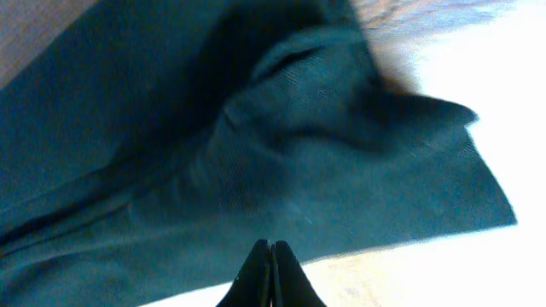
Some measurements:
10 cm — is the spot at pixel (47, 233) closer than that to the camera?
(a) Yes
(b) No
b
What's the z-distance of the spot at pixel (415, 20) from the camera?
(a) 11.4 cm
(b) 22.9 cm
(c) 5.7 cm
a
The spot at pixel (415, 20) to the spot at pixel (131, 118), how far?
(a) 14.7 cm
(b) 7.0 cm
a
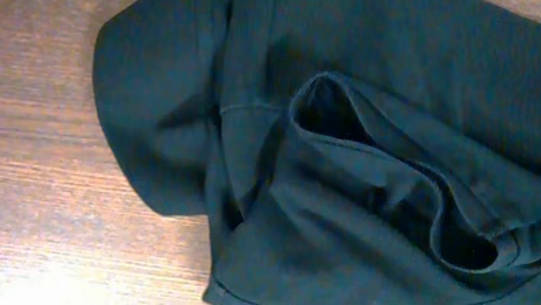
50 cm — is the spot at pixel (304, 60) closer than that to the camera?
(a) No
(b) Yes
b
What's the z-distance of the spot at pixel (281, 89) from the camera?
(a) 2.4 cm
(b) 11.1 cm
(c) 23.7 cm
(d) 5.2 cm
c
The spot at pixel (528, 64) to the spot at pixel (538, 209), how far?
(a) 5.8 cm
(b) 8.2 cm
b
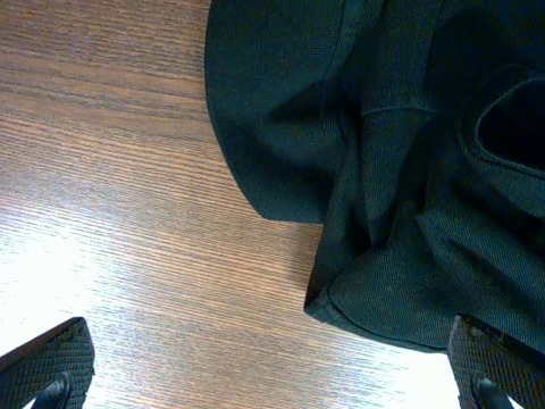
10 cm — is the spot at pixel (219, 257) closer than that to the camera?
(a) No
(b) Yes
a
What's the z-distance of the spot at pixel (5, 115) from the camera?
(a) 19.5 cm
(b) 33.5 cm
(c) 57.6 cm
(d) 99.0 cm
a
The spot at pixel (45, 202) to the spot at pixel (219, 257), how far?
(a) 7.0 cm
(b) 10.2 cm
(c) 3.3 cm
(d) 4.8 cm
b
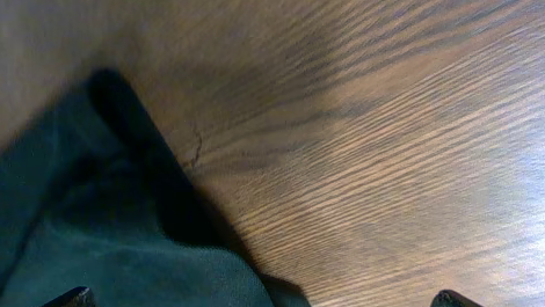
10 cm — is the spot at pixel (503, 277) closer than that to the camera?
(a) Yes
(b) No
b
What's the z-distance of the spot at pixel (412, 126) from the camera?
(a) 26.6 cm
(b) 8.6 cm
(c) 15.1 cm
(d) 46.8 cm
c
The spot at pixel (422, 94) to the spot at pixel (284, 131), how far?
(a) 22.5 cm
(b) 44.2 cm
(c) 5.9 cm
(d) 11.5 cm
c
